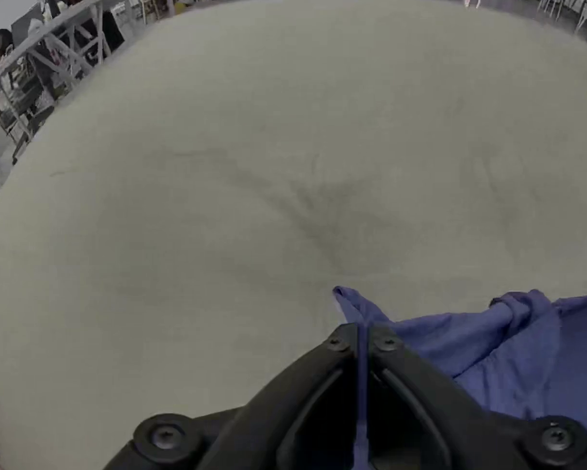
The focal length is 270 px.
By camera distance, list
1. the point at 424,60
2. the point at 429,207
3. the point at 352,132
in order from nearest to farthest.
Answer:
the point at 429,207, the point at 352,132, the point at 424,60

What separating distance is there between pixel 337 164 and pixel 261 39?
0.455 meters

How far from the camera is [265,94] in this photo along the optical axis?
1.300 feet

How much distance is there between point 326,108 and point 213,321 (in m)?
0.301

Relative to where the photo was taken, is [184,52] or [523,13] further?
[523,13]

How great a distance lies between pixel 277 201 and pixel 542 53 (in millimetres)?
825

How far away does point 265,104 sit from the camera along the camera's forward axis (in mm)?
381

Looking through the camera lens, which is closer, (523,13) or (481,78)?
(481,78)

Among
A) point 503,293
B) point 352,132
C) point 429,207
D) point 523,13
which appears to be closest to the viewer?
point 503,293

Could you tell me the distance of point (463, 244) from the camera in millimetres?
225

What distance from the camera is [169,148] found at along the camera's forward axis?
0.366m

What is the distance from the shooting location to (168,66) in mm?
543

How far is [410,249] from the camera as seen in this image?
0.770ft

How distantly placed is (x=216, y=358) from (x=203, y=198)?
17.2cm

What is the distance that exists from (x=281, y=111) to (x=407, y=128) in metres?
0.178

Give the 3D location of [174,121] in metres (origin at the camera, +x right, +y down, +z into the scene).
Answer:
(-0.201, -0.173, 0.401)

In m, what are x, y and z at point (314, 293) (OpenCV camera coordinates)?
(0.017, 0.050, 0.233)

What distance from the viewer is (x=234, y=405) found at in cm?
19.7

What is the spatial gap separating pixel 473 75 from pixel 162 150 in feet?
1.785

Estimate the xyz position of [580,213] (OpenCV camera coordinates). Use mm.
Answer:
(340, -15, 204)

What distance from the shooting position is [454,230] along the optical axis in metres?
0.234

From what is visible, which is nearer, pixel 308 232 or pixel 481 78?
pixel 308 232

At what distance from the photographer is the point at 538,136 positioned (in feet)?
0.892
